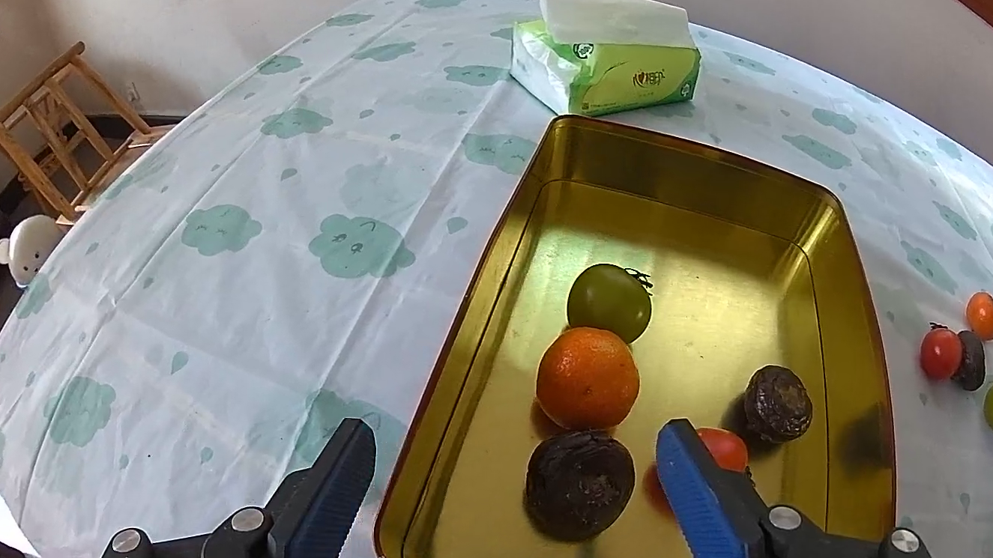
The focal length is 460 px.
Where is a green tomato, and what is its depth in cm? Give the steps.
Location: (608, 296)
Edge pixels: (571, 289), (651, 313)
Apparent size = √((651 - 571)² + (313 - 289)²) = 84 px
Actual size ≈ 3.6 cm
Depth = focal length × actual size / apparent size = 460 × 3.6 / 84 = 19.7 cm
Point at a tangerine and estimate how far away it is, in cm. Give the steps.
Location: (587, 381)
Edge pixels: (536, 378), (638, 378)
Apparent size = 638 - 536 = 102 px
Actual size ≈ 3.9 cm
Depth = focal length × actual size / apparent size = 460 × 3.9 / 102 = 17.6 cm
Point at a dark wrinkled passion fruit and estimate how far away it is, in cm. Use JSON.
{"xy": [578, 475], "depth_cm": 14.8}
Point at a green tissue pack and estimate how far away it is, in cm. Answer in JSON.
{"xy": [583, 76], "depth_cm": 29.8}
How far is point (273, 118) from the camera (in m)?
0.331
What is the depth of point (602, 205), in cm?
26.7
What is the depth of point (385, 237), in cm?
24.9
